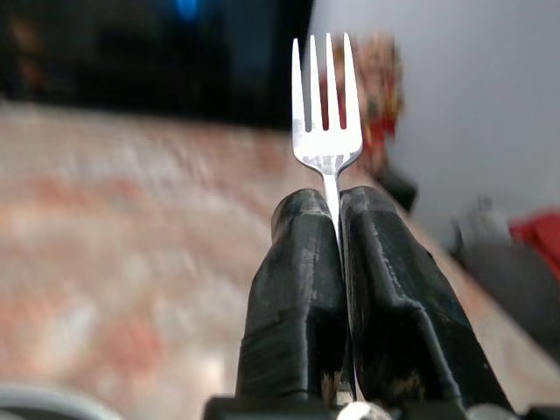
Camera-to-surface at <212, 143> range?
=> 772 millimetres
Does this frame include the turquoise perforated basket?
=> no
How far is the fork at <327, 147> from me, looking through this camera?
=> 114 millimetres
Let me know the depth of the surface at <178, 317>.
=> 287 millimetres
